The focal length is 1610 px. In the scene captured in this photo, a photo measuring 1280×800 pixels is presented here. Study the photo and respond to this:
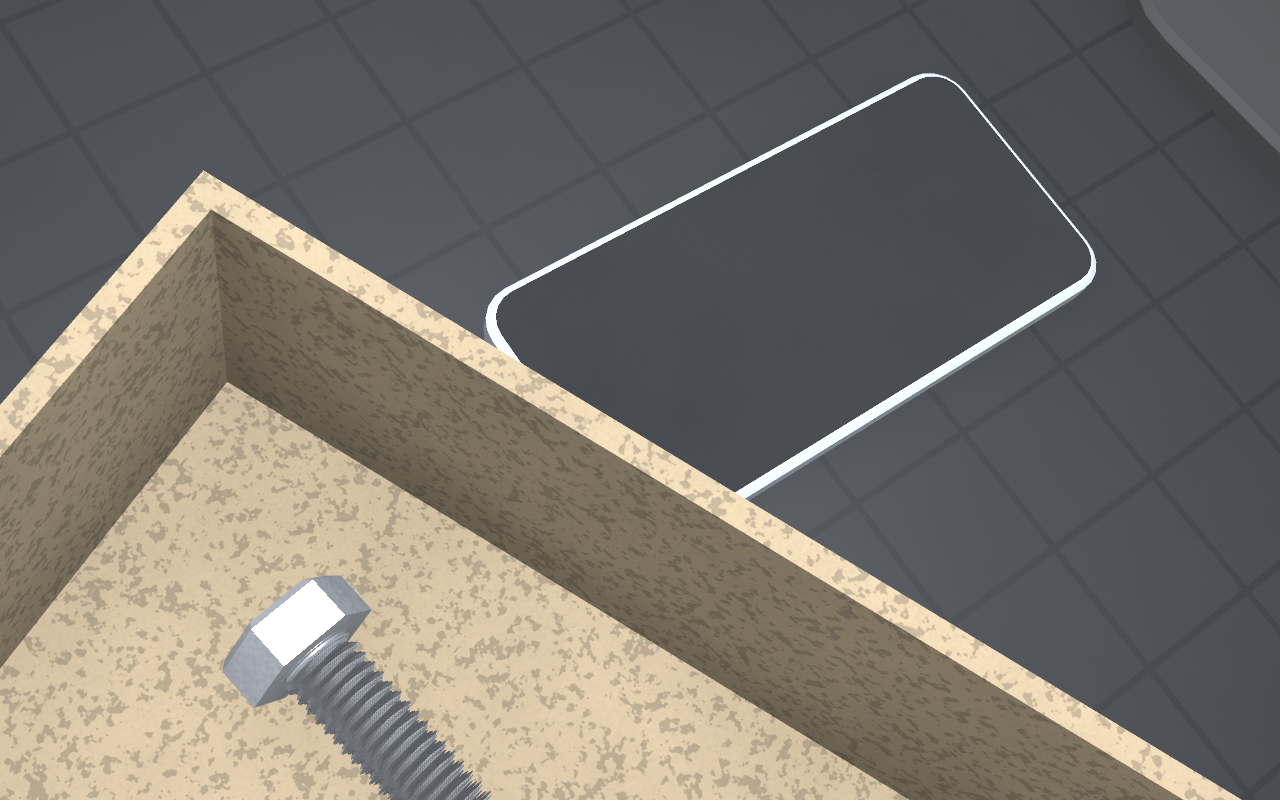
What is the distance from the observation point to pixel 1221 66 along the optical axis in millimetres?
420

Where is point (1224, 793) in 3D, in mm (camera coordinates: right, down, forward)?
(97, 66, 268)

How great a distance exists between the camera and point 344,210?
14.35 inches

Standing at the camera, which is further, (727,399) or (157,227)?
(727,399)

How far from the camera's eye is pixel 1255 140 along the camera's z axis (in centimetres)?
41.8

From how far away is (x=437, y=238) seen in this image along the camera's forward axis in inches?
14.42

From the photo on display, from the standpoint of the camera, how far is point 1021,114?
1.357ft

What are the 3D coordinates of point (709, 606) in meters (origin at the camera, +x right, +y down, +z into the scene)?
(0.013, 0.039, 0.303)

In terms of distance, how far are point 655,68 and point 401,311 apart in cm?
14.7

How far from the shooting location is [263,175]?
36.4cm

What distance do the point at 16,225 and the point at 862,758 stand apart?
212 mm

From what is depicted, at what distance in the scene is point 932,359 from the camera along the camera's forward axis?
1.211ft

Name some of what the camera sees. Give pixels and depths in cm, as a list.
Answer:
- phone [804,287]: 37.0 cm

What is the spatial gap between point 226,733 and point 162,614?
0.089 ft

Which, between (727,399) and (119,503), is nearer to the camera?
(119,503)

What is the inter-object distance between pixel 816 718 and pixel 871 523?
54 mm

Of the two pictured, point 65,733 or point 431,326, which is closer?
point 431,326

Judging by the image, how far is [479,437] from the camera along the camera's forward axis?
29.5 cm
